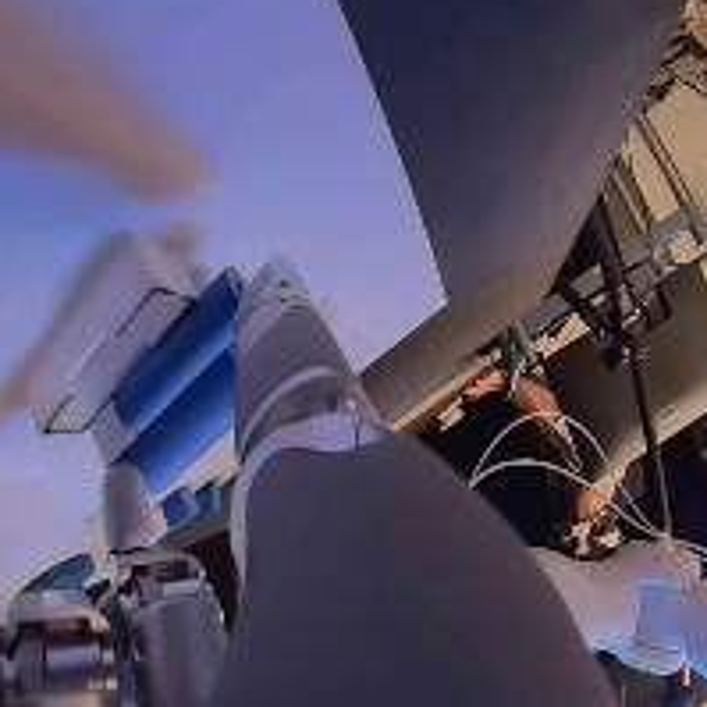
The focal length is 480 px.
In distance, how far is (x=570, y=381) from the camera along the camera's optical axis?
4.647 feet

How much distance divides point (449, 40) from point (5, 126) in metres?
0.112

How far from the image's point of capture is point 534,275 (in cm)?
50.5

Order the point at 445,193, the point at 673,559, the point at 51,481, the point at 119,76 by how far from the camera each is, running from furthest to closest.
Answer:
1. the point at 673,559
2. the point at 445,193
3. the point at 51,481
4. the point at 119,76

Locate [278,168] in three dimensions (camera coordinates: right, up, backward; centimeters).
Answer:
(-1.9, 4.1, -13.0)

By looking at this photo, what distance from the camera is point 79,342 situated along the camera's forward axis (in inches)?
4.48

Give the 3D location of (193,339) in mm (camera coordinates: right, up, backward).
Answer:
(-43, 4, -128)

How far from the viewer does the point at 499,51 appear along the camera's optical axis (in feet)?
0.492

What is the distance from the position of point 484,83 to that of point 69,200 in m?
0.133

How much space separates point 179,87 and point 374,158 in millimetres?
78

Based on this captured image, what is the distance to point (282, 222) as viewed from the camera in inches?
5.89

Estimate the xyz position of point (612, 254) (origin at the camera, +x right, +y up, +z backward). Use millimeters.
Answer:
(432, 155, -771)

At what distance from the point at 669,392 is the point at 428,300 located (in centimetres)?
133.2

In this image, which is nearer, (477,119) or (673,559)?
(477,119)

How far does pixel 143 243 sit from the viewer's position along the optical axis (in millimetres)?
113

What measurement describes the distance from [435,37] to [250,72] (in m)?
0.056

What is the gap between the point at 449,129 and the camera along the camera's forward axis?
17.2cm

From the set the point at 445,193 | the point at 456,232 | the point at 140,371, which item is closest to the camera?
the point at 140,371

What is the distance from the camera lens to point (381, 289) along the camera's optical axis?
0.839 feet

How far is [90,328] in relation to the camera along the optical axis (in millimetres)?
113

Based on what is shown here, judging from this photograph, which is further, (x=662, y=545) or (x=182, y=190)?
(x=662, y=545)

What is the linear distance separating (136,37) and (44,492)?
16.7cm

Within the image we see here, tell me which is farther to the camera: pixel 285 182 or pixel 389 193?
pixel 389 193
